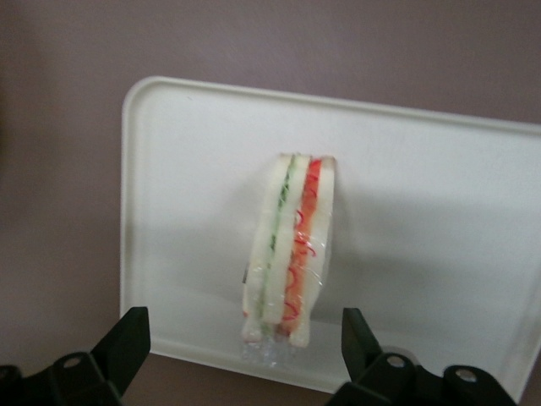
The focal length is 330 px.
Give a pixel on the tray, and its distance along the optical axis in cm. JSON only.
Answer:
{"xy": [187, 168], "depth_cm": 29.2}

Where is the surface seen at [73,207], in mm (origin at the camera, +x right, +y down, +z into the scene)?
(-195, 0, 320)

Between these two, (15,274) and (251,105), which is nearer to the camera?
(251,105)

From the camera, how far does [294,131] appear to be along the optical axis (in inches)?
10.63

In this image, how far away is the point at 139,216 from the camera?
309mm

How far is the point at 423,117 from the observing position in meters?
0.253

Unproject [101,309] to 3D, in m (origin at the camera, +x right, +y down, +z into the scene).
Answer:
(-0.180, 0.107, 0.343)

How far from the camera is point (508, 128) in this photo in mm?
246

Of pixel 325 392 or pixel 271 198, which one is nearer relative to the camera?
pixel 271 198

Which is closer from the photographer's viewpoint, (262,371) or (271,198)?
(271,198)

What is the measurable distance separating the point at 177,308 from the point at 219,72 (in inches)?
8.91

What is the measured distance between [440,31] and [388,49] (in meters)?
0.038

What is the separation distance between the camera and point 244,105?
0.890 ft

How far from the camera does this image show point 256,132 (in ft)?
0.902

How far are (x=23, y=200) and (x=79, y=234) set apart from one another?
2.59 inches

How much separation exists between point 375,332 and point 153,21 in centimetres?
33.2

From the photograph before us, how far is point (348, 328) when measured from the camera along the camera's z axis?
134 mm

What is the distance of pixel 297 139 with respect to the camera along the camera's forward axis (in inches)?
10.69
